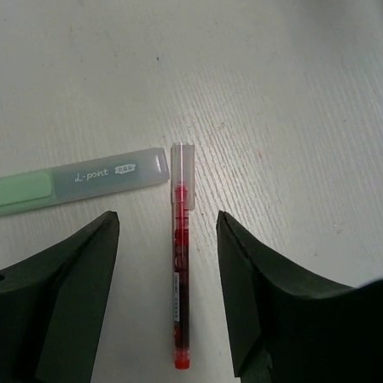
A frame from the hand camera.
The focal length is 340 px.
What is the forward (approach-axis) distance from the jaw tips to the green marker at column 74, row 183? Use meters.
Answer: 0.051 m more.
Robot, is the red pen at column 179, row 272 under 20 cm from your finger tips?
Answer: yes
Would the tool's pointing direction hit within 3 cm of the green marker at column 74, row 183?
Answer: no
